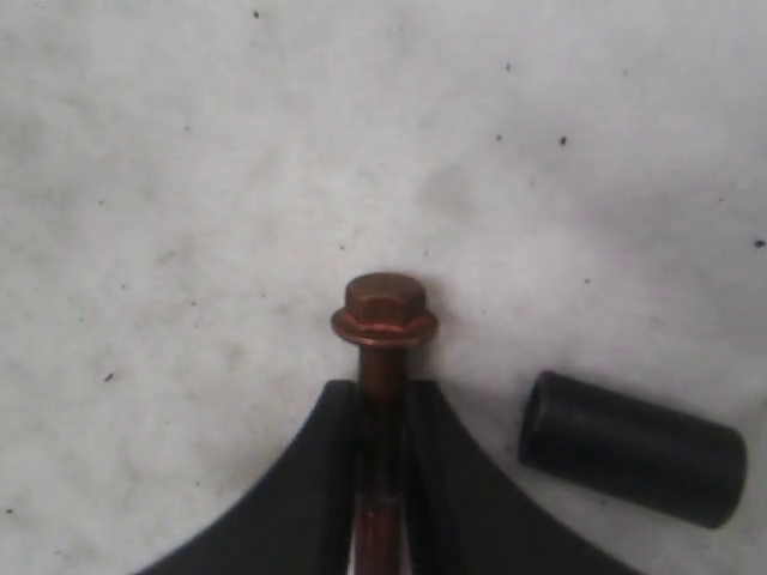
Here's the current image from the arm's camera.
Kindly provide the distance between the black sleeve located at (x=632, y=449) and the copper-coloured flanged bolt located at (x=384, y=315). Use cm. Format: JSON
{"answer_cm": 4.7}

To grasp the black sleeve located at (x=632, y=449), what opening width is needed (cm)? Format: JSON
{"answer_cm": 1.7}

